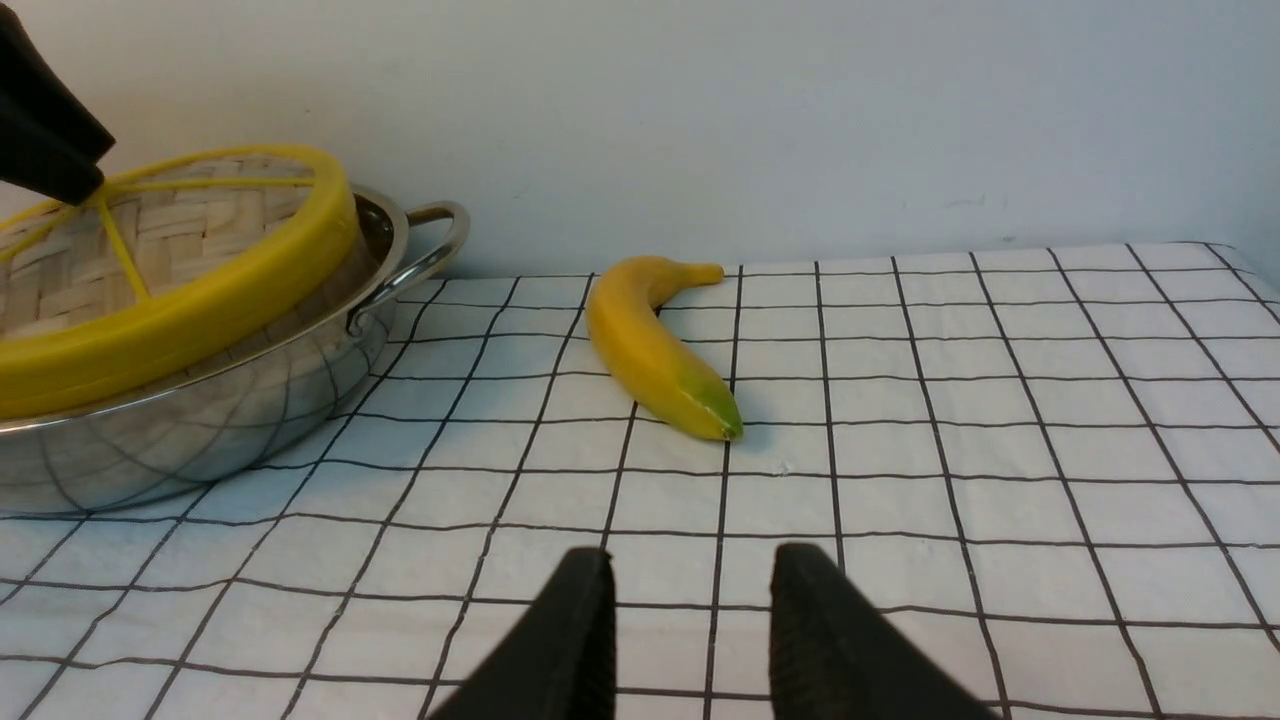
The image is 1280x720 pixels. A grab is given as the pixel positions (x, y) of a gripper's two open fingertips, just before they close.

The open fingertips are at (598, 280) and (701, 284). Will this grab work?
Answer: No

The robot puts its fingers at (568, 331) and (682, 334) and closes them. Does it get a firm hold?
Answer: Yes

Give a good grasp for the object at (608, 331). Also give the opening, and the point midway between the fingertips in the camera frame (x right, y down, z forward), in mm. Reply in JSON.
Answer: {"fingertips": [[565, 385], [692, 325]], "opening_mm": 88, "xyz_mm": [-15, -12, 492]}

